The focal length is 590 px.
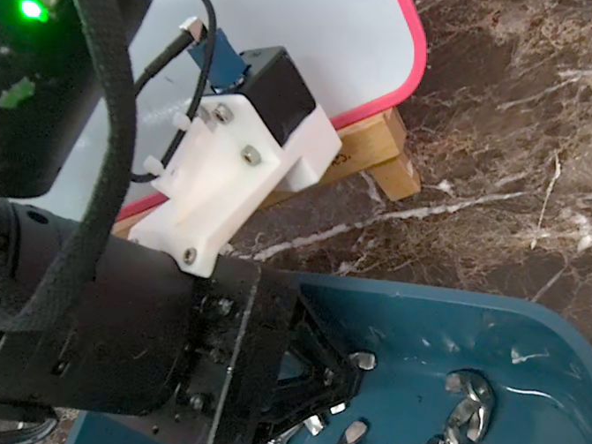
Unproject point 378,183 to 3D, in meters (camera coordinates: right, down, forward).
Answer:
(0.047, -0.020, 0.342)

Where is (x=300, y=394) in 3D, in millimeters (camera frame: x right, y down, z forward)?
(2, 68, 258)

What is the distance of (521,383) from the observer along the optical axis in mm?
246

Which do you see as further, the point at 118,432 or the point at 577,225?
the point at 118,432

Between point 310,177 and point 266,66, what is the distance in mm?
42

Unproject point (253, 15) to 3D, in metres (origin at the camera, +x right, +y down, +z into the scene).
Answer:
(-0.014, -0.086, 0.310)

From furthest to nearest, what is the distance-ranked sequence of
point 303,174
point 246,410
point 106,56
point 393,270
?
point 393,270 → point 303,174 → point 246,410 → point 106,56

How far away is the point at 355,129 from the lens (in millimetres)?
303

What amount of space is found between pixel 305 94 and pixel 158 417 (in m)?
0.129

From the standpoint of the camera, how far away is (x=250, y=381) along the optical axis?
8.54 inches

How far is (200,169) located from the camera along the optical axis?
0.245 m

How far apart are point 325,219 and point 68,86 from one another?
0.211m

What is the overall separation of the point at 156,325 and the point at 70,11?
0.297 ft

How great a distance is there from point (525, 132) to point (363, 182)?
10.1cm

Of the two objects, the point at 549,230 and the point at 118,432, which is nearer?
the point at 549,230

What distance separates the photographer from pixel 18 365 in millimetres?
197

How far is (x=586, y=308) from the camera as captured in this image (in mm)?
252

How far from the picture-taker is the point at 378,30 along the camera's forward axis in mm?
296

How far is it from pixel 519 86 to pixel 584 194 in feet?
0.271

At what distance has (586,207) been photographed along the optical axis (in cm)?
27.7

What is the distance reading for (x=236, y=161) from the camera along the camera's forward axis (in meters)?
0.246

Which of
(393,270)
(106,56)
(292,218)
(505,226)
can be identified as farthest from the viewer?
(292,218)

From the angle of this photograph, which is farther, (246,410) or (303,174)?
(303,174)
